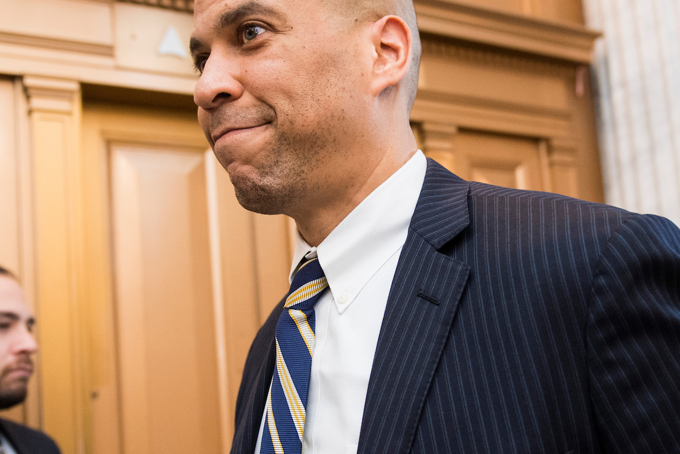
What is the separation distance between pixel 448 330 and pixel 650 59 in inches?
119

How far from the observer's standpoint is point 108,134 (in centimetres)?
287

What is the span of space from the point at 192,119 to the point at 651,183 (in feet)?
6.92

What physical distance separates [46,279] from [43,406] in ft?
1.40

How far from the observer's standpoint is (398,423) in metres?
0.89

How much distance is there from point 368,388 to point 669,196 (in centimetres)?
285

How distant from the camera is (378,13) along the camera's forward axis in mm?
1221

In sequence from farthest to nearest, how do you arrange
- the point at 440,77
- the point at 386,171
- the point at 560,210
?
1. the point at 440,77
2. the point at 386,171
3. the point at 560,210

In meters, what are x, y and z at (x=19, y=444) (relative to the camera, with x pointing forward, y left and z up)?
(2.31, 1.02, -0.69)

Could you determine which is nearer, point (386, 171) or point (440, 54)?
point (386, 171)

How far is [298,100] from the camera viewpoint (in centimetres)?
111

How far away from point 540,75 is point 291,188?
2914mm

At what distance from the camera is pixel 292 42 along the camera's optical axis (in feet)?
3.68

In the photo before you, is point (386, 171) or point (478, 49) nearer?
point (386, 171)

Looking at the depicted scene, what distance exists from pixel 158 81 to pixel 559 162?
2.00 meters

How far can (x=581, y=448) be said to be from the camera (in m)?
0.86

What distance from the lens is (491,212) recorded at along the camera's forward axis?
3.49ft

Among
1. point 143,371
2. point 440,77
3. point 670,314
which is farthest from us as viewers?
point 440,77

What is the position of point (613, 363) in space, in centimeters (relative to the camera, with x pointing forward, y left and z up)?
(84, -31, -16)

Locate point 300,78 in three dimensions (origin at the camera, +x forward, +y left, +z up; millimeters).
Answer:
(1111, 58, 218)

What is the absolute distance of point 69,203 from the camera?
260cm

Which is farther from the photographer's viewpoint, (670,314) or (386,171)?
(386,171)

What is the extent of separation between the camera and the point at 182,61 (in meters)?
2.88
